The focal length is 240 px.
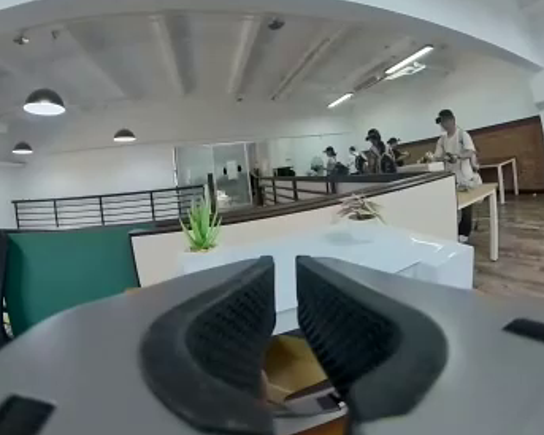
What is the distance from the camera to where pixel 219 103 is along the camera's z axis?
535.3cm

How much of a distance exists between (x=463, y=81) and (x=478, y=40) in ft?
9.566

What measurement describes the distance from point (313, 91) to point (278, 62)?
5.664 ft

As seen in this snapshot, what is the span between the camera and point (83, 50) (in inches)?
105.75

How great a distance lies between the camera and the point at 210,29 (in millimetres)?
2894

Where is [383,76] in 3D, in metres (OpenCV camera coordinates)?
(2.198, -2.615, 3.800)

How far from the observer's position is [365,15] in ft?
3.603

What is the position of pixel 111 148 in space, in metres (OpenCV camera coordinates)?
(-3.964, -1.469, 5.117)

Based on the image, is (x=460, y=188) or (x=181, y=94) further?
(x=181, y=94)

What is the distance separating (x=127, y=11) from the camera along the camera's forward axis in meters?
0.871

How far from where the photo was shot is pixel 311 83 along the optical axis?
4.874 meters

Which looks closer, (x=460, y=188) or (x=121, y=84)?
(x=460, y=188)

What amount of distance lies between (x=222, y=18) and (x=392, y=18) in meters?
2.727

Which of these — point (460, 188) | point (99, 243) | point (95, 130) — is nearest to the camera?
point (99, 243)

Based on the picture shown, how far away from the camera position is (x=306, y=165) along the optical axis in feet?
18.666

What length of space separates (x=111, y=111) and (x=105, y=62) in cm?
176.0

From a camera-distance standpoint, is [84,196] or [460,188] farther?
[84,196]

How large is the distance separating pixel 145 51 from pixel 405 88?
18.419 ft

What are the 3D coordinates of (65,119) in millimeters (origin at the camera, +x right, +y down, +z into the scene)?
(-5120, -2006, 4504)

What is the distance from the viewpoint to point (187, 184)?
5.589m

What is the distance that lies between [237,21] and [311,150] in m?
3.454

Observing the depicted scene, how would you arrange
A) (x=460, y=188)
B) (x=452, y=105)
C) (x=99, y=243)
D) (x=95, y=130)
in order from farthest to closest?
(x=95, y=130) → (x=452, y=105) → (x=460, y=188) → (x=99, y=243)

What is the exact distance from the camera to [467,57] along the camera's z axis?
10.098 feet
